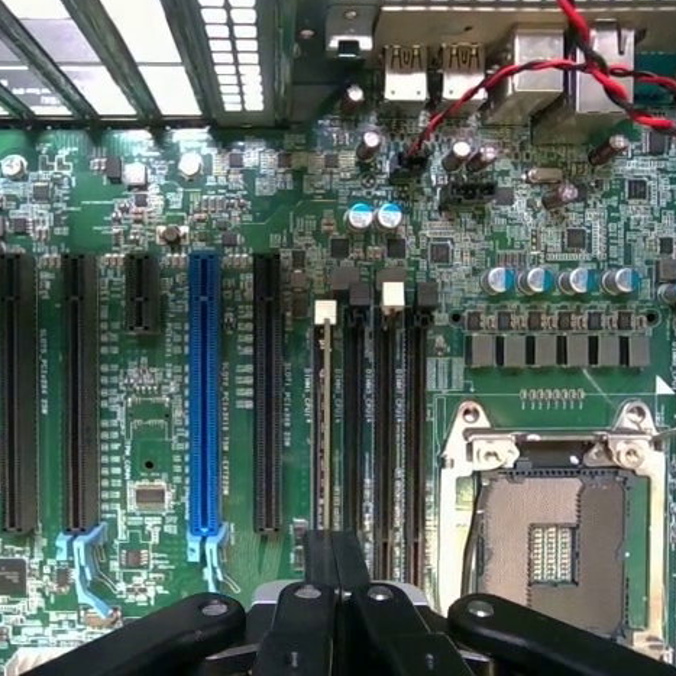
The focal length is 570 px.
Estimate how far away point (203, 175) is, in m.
0.190
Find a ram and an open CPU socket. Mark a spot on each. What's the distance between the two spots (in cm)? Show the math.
Ram: at (322, 416), depth ≈ 18.9 cm
Open CPU socket: at (547, 537), depth ≈ 19.1 cm
Difference across the image ≈ 8.7 cm
Depth difference = 19.1 - 18.9 = 0.2 cm
Straight-line distance = sqrt(difference across the image^2 + depth difference^2) = sqrt(8.7^2 + 0.2^2) = 8.7 cm
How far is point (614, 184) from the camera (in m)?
0.191
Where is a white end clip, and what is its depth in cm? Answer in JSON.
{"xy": [324, 311], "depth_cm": 17.3}
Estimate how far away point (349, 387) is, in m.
0.189
